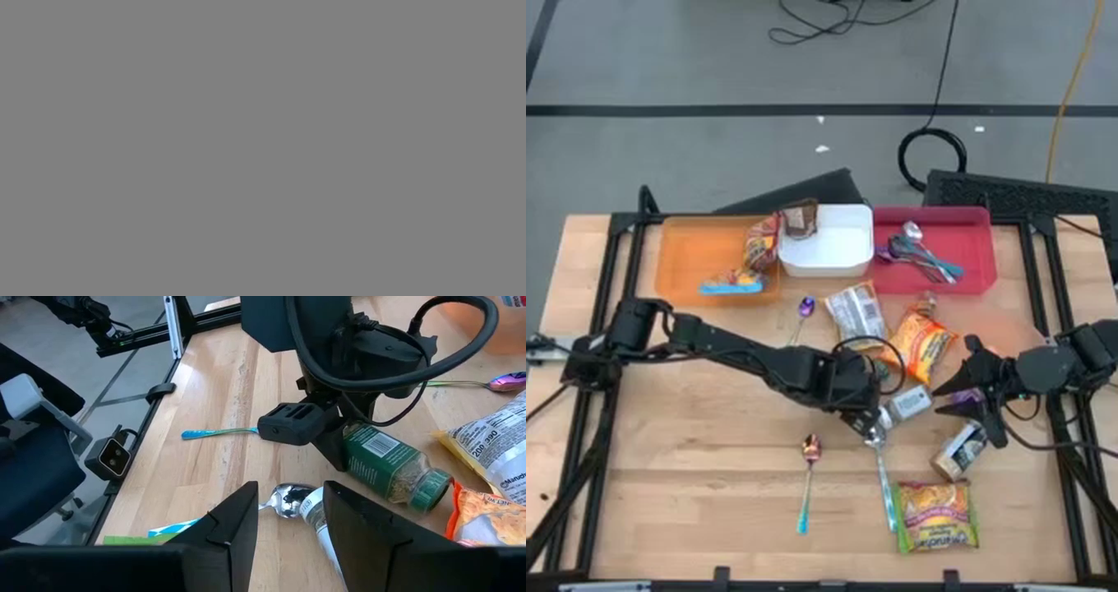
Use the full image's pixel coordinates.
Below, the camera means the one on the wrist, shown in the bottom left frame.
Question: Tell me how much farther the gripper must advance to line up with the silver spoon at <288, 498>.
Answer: Estimated 0.143m.

